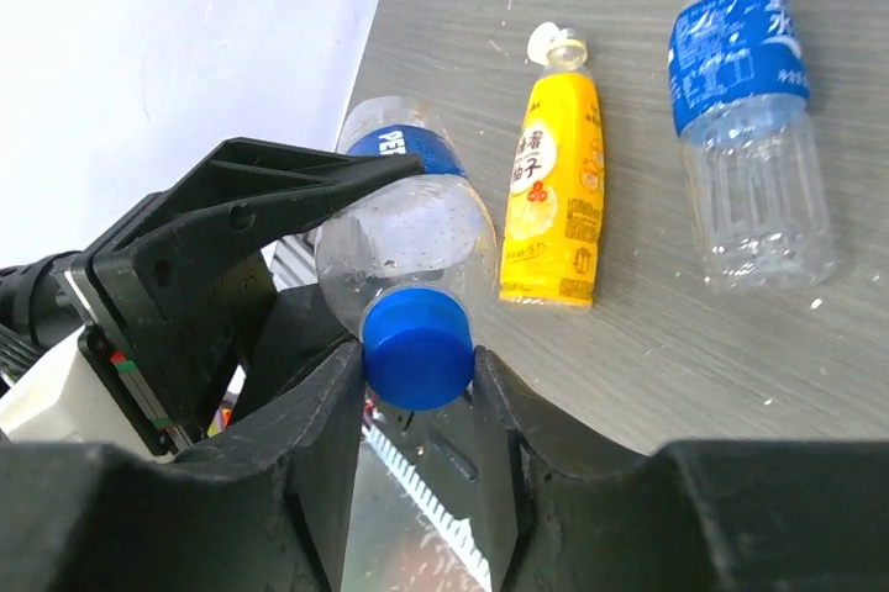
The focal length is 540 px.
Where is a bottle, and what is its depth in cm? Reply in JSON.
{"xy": [738, 85], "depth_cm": 28.2}
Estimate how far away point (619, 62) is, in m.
0.403
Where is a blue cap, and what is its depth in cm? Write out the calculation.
Location: (419, 354)
Edges: (418, 289), (418, 410)
Size in pixels = 410 - 289 = 121 px
True size ≈ 3.4 cm
Depth = focal length · true size / size in pixels = 540 · 3.4 / 121 = 15.2 cm
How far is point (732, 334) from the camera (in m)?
0.329
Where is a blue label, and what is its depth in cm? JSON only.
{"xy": [735, 52], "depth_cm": 28.6}
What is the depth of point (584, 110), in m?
0.386
